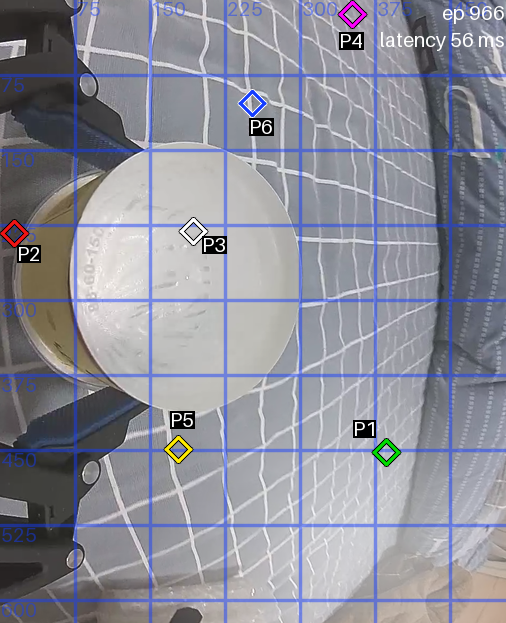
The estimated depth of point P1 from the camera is 464 mm.
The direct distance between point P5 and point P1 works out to 412 mm.
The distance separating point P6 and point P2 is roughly 164 mm.
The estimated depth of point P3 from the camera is 71 mm.
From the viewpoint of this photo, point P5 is 178 mm away.
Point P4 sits 287 mm from the camera.
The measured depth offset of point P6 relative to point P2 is 76 mm.
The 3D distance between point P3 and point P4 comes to 456 mm.
